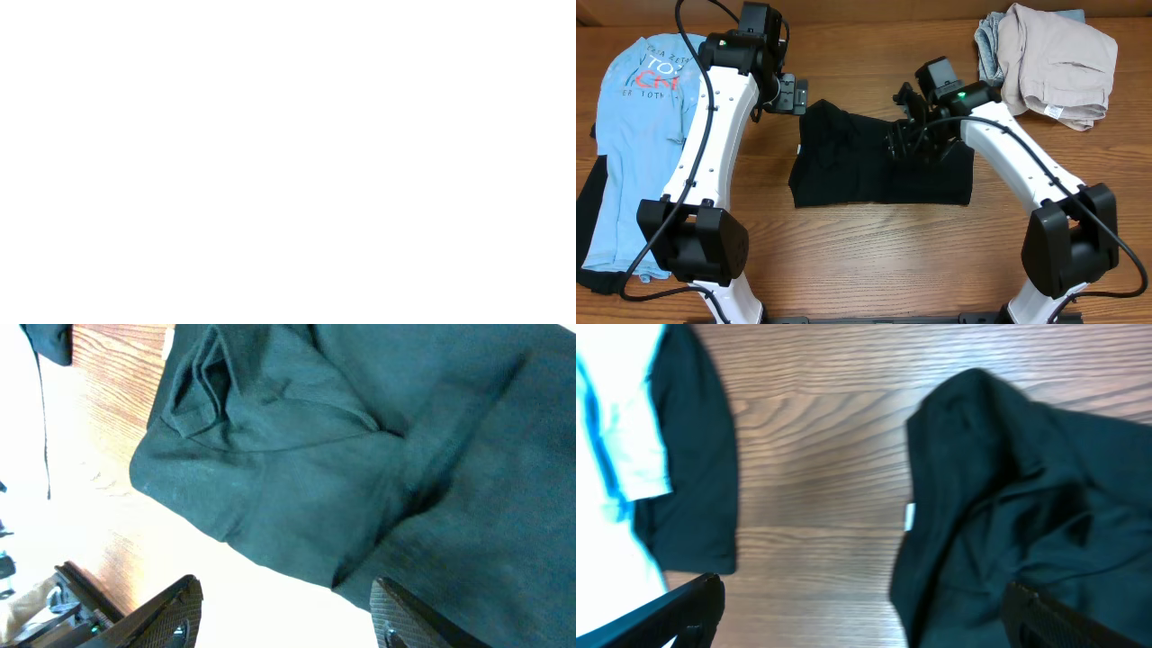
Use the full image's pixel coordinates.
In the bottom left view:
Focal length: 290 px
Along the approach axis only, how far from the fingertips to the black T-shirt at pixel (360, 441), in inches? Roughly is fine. 3 in.
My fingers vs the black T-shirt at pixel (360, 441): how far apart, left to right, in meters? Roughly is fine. 0.04 m to the right.
